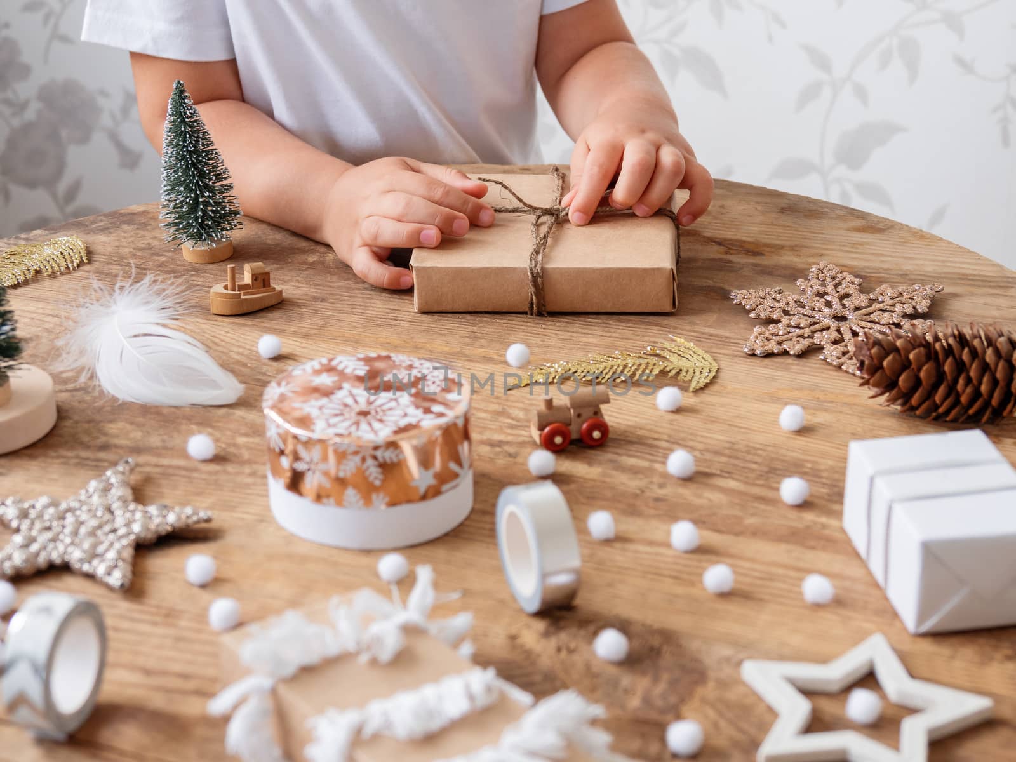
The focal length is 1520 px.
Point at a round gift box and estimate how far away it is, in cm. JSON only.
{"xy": [369, 450], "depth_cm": 57.8}
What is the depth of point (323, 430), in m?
0.58
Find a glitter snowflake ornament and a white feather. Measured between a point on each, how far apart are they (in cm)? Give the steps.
Glitter snowflake ornament: at (830, 315), depth ≈ 74.8 cm
White feather: at (143, 348), depth ≈ 69.3 cm
Offset across the image ≈ 32.5 cm
Depth offset = 74.8 - 69.3 = 5.5 cm
Total distance = √(offset across the image² + depth offset²) = √(32.5² + 5.5²) = 33.0 cm
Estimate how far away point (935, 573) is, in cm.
54.5
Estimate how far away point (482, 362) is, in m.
0.71
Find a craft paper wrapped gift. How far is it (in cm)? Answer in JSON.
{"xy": [568, 261], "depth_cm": 75.3}
